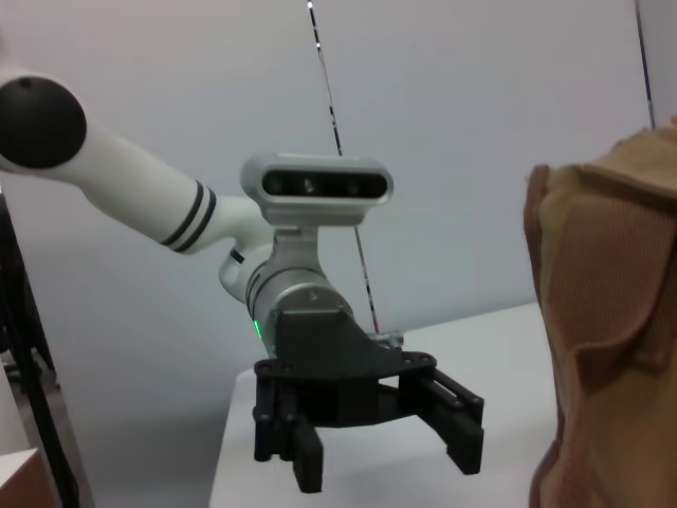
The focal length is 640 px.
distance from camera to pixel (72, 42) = 780 millimeters.
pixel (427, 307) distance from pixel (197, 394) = 324 millimeters.
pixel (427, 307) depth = 859 millimeters.
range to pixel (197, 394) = 837 millimeters.
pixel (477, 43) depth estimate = 817 millimeters.
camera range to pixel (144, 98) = 796 millimeters.
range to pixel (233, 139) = 811 millimeters.
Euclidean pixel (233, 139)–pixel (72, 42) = 219 millimeters.
